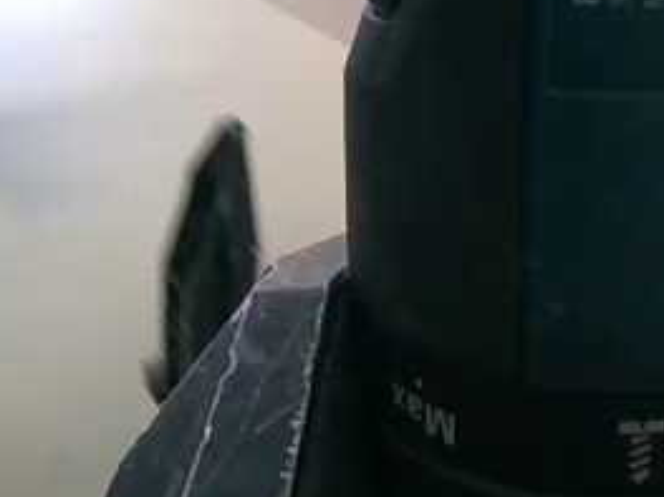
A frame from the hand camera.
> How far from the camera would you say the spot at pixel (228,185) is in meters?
0.266
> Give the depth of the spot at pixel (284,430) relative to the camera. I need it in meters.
0.066
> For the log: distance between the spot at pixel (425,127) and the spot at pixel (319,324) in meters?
0.018
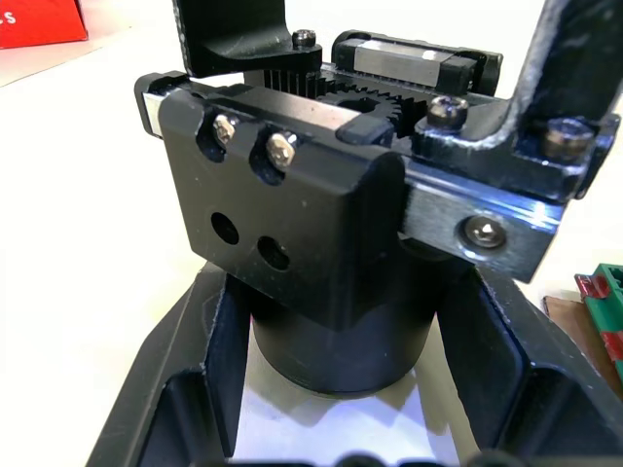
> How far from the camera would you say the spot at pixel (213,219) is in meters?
0.064
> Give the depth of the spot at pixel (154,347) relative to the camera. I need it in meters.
0.062
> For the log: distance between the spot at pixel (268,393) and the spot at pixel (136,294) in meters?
0.051
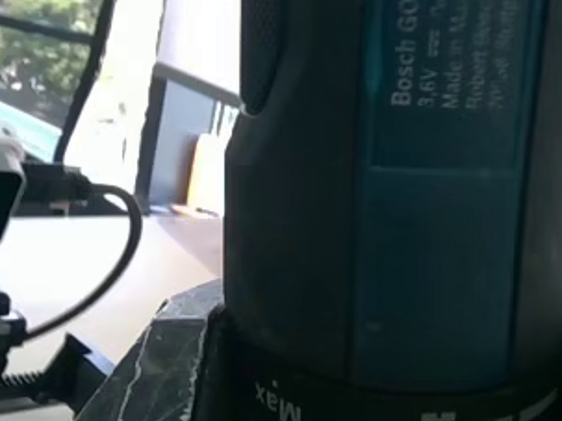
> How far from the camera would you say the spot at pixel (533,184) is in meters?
0.064
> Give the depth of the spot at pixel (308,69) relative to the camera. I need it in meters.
0.064
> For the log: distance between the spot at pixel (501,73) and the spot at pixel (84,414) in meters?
0.048
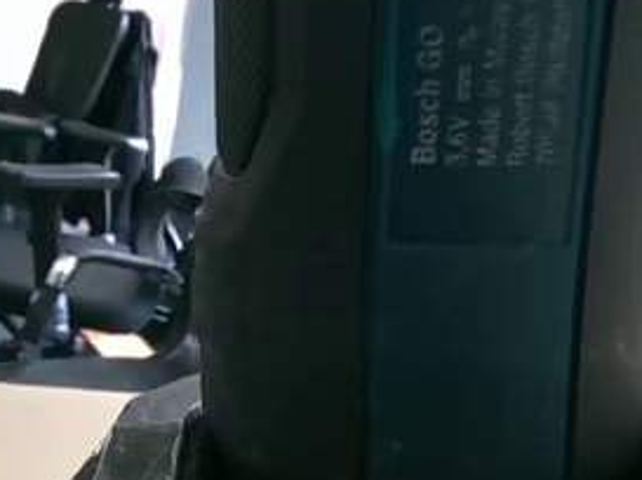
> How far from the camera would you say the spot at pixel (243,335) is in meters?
0.070
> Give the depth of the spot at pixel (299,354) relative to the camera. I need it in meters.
0.067
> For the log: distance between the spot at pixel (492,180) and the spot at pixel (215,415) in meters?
0.031
